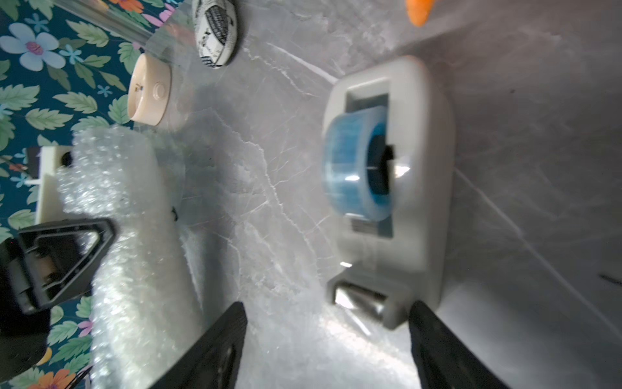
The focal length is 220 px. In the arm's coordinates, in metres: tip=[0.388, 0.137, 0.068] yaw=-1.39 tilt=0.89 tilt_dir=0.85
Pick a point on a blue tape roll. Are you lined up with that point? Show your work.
Blue tape roll: at (353, 128)
Going straight down, the gripper lands at: (337, 306)
Offset right in the image ~ 0.023 m
Offset up in the image ~ 0.070 m
Image right, in the arm's axes = (cos(yaw), sin(yaw)) = (cos(-1.39), sin(-1.39)) = (0.180, -0.984)
Image up, in the arm's axes = (-sin(yaw), cos(yaw)) = (0.984, 0.180)
Move = offset right * image right + offset up * image up = 0.023 * (0.180, -0.984) + 0.070 * (0.984, 0.180) = (0.073, -0.010) m
Target = tip + move = (0.388, 0.137) + (0.073, -0.010) = (0.461, 0.127) m
Length of the move = sqrt(0.073**2 + (-0.010)**2) = 0.074 m
Lined up (within 0.02 m)? 0.074 >= 0.02, so no
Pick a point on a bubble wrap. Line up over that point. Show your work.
Bubble wrap: at (147, 318)
Going straight down, the gripper lands at: (337, 306)
Offset right in the image ~ -0.171 m
Offset up in the image ~ -0.034 m
Image right, in the arm's axes = (cos(yaw), sin(yaw)) = (cos(-1.39), sin(-1.39)) = (0.180, -0.984)
Image up, in the arm's axes = (-sin(yaw), cos(yaw)) = (0.984, 0.180)
Move = offset right * image right + offset up * image up = -0.171 * (0.180, -0.984) + (-0.034) * (0.984, 0.180) = (-0.064, 0.162) m
Target = tip + move = (0.388, 0.137) + (-0.064, 0.162) = (0.324, 0.299) m
Length of the move = sqrt((-0.064)**2 + 0.162**2) = 0.174 m
Lined up already (within 0.02 m)? 0.174 >= 0.02, so no
